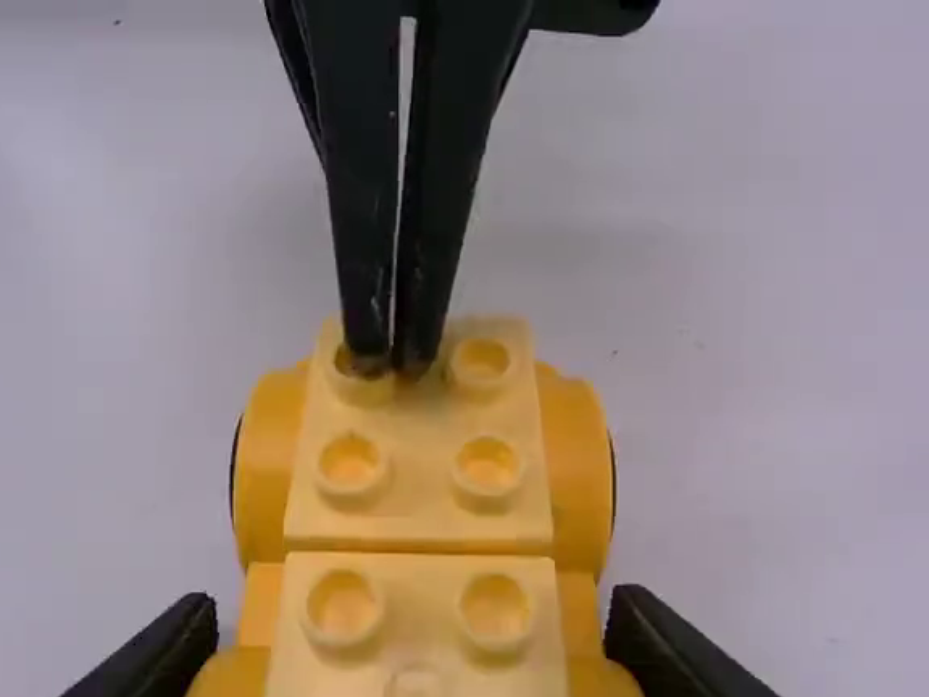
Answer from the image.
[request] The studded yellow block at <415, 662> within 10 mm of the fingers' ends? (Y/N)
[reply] N
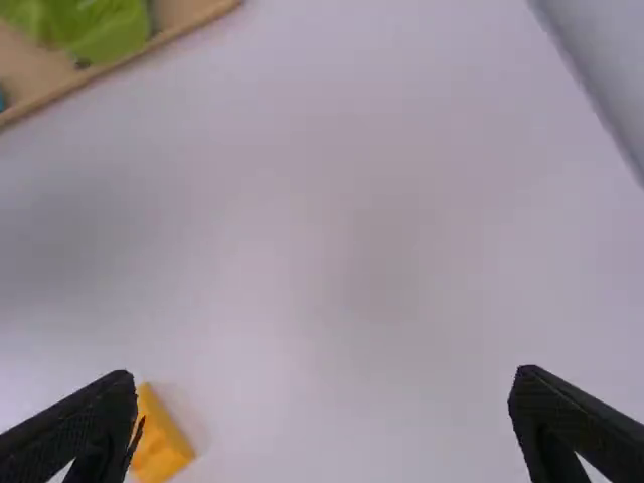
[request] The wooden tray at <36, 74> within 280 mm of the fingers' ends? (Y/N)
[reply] N
